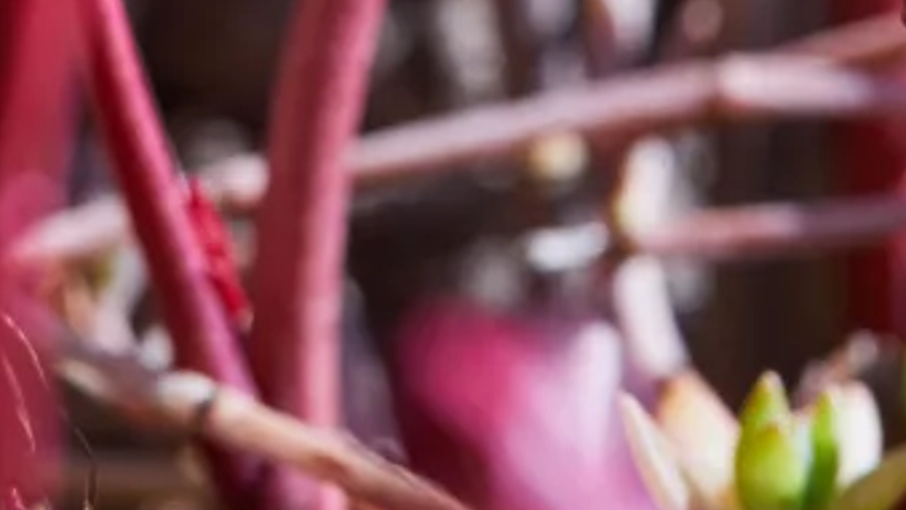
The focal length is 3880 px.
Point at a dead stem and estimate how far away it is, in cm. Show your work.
Pixel: (559, 124)
Opposite edges: (22, 236), (904, 52)
Span in the image = √((904 - 22)² + (236 - 52)²) = 901 px
Actual span ≈ 7.9 cm
Depth = focal length × actual span / span in the image = 3880 × 7.9 / 901 = 34.0 cm
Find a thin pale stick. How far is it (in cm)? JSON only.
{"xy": [279, 441], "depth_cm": 27.2}
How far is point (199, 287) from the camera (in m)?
0.28
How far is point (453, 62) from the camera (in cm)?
43.8
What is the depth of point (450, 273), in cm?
41.5
